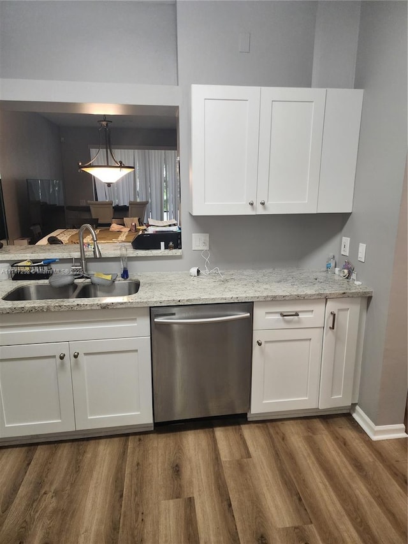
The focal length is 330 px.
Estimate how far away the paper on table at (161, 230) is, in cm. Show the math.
Edges: (146, 230), (178, 229)
True size ≈ 24.5 cm
Size in the image = √((178 − 146)² + (230 − 229)²) = 32 px
Distance from the camera = focal length × true size ÷ size in the image = 330 × 24.5 ÷ 32 = 252.7 cm
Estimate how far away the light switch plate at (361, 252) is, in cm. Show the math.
Edges: (362, 243), (361, 262)
True size ≈ 12.2 cm
Size in the image = √((362 − 361)² + (262 − 243)²) = 19 px
Distance from the camera = focal length × true size ÷ size in the image = 330 × 12.2 ÷ 19 = 211.9 cm
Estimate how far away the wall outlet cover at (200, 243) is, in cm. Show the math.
Edges: (200, 233), (200, 251)
True size ≈ 13.0 cm
Size in the image = 251 − 233 = 18 px
Distance from the camera = focal length × true size ÷ size in the image = 330 × 13.0 ÷ 18 = 238.3 cm
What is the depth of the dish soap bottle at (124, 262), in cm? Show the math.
Edges: (124, 245), (125, 279)
True size ≈ 24.4 cm
Size in the image = √((125 − 124)² + (279 − 245)²) = 34 px
Distance from the camera = focal length × true size ÷ size in the image = 330 × 24.4 ÷ 34 = 236.8 cm
